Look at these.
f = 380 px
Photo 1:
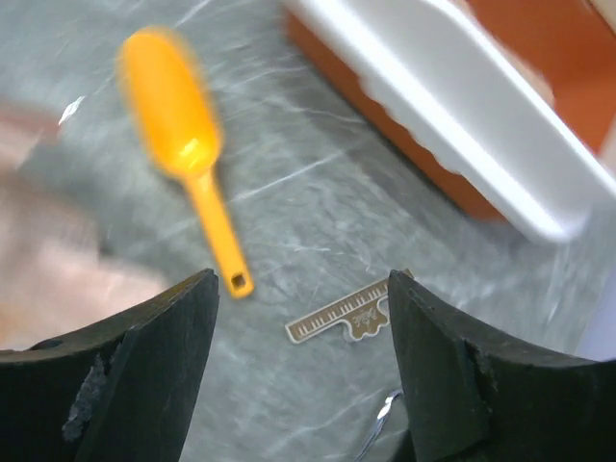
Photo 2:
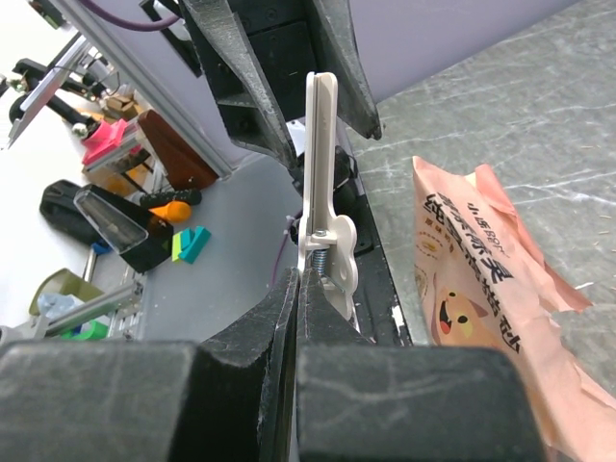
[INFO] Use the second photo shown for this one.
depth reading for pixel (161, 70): 71 cm
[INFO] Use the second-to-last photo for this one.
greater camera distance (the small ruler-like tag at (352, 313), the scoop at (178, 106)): The small ruler-like tag
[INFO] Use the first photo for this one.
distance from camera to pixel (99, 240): 32 cm
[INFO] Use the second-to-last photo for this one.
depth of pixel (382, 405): 38 cm
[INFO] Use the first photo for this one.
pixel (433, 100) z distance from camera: 31 cm
